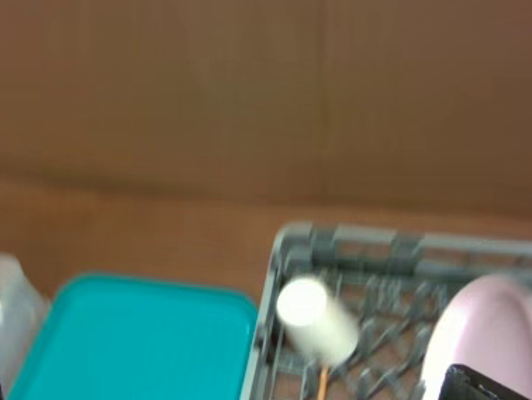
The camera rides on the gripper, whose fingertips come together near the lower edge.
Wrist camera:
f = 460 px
<question>Along the tool's pointing axis, how far past the tip is the pale pink plate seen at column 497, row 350 in cm? Leave out the unit.</question>
<answer>25.3</answer>
<question>Report the distance the small cream cup lies ahead of the fingertips along the gripper's heading. I need it in cm. Leave out the unit.</question>
<answer>31.6</answer>
<question>How far sideways must you move the gripper to be aligned with the pale pink plate in cm? Leave out the unit. Positive means left.</question>
<answer>-24.9</answer>
<question>Give the lateral move that would center the gripper on the small cream cup. I need it in cm. Leave out the unit. Count left as positive.</question>
<answer>-9.7</answer>
